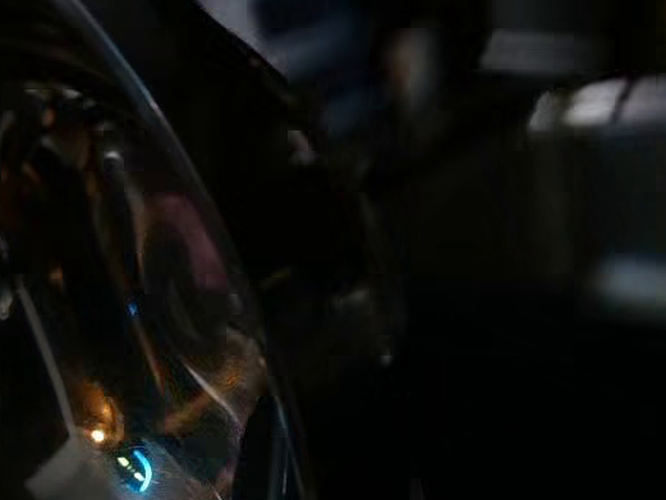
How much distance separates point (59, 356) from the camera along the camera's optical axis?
0.573 feet

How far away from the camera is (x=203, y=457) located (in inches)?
6.26

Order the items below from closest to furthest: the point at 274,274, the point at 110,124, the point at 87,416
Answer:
the point at 274,274 < the point at 110,124 < the point at 87,416

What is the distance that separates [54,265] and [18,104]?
2.08 inches

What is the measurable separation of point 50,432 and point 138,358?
0.159 feet

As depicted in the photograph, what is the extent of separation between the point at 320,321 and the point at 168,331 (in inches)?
3.85

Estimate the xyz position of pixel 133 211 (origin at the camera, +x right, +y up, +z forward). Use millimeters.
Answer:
(-55, 11, 142)

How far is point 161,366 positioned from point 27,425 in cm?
6.1

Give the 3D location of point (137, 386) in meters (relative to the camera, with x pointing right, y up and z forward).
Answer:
(-0.064, -0.044, 0.167)

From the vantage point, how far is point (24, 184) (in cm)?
15.0

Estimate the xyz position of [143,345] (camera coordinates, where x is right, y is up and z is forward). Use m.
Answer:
(-0.060, -0.030, 0.162)

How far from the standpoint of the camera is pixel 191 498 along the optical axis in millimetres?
163

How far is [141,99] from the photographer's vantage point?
6.1cm

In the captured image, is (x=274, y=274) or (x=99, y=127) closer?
(x=274, y=274)

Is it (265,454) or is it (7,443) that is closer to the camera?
(265,454)

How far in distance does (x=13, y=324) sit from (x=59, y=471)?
54 mm

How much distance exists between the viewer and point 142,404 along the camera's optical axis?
168mm

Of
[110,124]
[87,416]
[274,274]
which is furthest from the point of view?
[87,416]

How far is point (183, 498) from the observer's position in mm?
165

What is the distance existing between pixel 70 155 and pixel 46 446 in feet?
0.346

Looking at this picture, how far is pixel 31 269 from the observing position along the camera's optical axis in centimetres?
16.3

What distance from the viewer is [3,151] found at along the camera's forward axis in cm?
14.3
